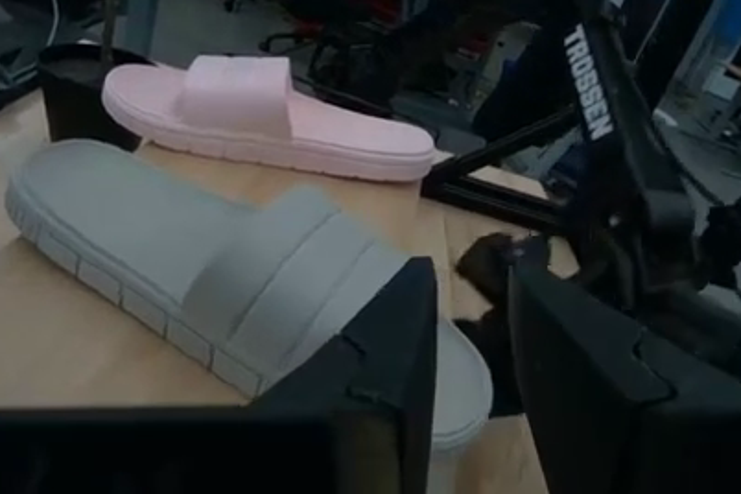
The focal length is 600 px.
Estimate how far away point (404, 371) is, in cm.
6.6
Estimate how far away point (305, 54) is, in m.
4.106
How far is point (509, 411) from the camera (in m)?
0.410
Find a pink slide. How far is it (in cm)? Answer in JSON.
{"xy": [220, 109], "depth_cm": 41.2}
